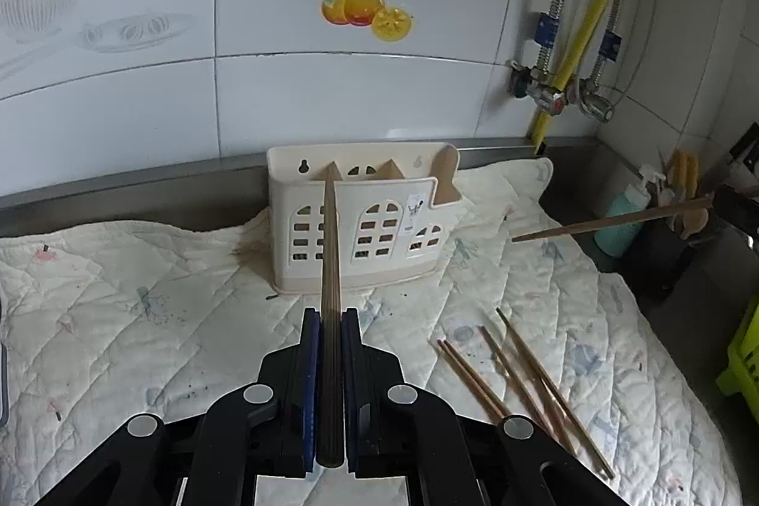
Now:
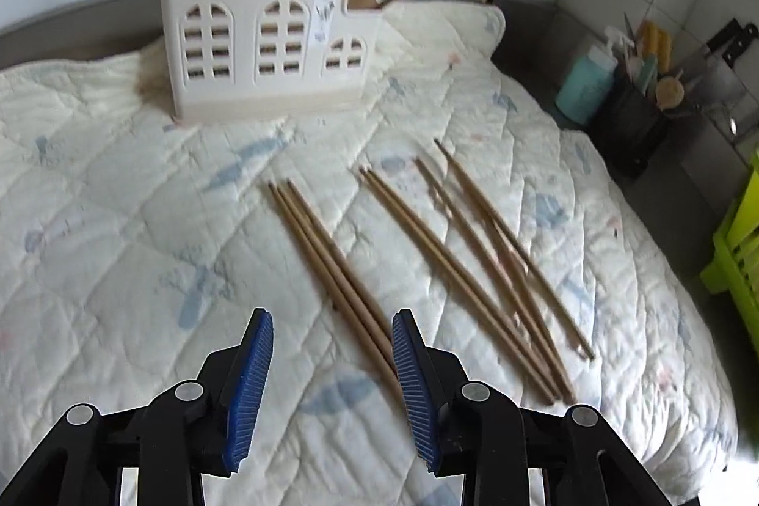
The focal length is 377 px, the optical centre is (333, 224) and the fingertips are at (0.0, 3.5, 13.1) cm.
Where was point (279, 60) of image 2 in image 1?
[373, 247]
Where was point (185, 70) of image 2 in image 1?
[291, 254]
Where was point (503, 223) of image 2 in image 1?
[548, 378]
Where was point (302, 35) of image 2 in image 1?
[394, 228]
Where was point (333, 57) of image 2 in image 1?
[416, 241]
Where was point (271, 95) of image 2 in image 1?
[363, 273]
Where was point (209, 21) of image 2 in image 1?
[317, 218]
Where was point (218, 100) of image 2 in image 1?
[317, 277]
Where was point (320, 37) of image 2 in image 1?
[408, 228]
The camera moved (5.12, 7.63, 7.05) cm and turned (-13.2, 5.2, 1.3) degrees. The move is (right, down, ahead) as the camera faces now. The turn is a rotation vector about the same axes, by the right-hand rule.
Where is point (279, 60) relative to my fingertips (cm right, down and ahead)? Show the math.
Same point in image 1: (373, 247)
Lens distortion: too large to triangulate
Depth ≈ 29.9 cm
Right of the camera ≈ -4.6 cm
Down from the camera ≈ -14.0 cm
Offset = (right, down, depth) − fingertips = (-4.6, -14.0, 29.9) − (0.0, 3.5, 13.1) = (-4.6, -17.5, 16.8) cm
If I closed now, would that point be between the fingertips? no
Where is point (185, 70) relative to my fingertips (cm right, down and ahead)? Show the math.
Same point in image 1: (291, 254)
Lens distortion: too large to triangulate
Depth ≈ 28.2 cm
Right of the camera ≈ -12.4 cm
Down from the camera ≈ -13.0 cm
Offset = (right, down, depth) − fingertips = (-12.4, -13.0, 28.2) − (0.0, 3.5, 13.1) = (-12.4, -16.5, 15.1) cm
If I closed now, would that point be between the fingertips? no
